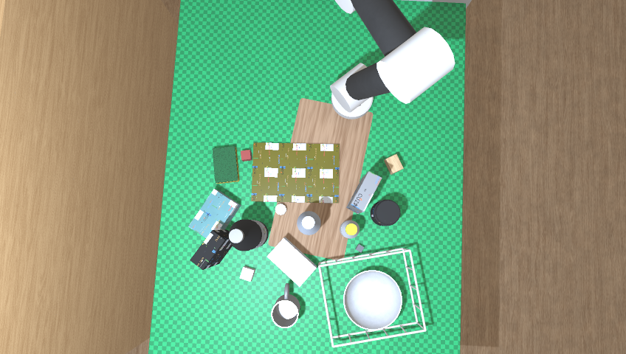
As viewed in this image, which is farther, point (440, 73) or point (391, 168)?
point (391, 168)

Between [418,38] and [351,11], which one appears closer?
[418,38]

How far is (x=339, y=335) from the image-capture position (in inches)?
47.81

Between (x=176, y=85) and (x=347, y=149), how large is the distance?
53.0cm

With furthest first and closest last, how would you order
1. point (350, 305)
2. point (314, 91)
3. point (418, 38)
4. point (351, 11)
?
point (314, 91) > point (350, 305) > point (351, 11) > point (418, 38)

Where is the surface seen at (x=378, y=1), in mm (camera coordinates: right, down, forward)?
(123, -331, 845)

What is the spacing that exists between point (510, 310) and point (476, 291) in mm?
179

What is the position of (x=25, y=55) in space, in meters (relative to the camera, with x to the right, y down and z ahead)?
(-0.519, -0.219, 0.806)

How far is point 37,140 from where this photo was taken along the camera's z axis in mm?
852

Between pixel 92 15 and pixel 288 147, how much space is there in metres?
0.577

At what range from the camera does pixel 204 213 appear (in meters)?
1.192

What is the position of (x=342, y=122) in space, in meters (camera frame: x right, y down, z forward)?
(0.086, -0.156, 1.286)

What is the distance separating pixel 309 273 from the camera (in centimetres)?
116.5

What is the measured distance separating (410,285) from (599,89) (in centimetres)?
169.5

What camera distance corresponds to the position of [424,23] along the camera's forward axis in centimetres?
131.8

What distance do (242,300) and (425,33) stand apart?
2.785 ft

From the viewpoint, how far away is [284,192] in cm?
125.6

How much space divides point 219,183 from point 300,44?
1.537ft

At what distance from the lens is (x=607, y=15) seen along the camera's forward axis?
7.409 ft

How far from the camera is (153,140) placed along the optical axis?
1.448 m

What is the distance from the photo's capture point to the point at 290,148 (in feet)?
4.165

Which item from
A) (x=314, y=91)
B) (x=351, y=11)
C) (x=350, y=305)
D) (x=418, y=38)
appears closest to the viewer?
(x=418, y=38)

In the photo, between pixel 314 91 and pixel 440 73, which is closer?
pixel 440 73
